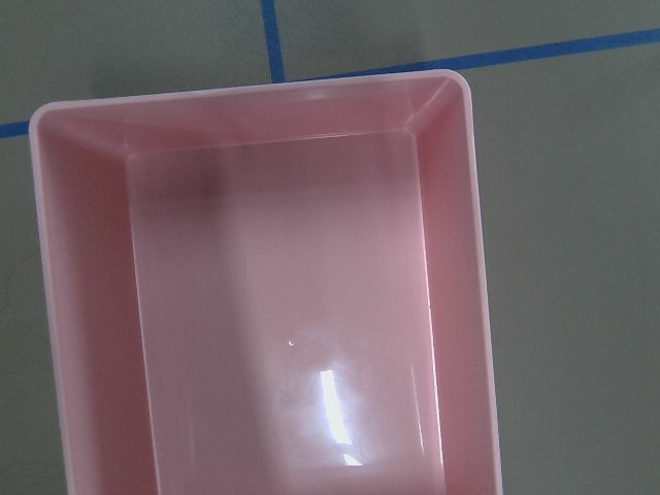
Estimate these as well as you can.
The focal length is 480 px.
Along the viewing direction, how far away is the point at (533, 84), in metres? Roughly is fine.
Close to 0.37 m.
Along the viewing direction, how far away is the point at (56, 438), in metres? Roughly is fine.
Close to 0.37 m.
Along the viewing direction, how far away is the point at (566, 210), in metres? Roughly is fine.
Close to 0.37 m.
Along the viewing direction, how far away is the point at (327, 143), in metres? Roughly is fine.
Close to 0.36 m.
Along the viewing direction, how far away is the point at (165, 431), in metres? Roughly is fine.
Close to 0.37 m.
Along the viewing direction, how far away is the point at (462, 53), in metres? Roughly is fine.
Close to 0.37 m.
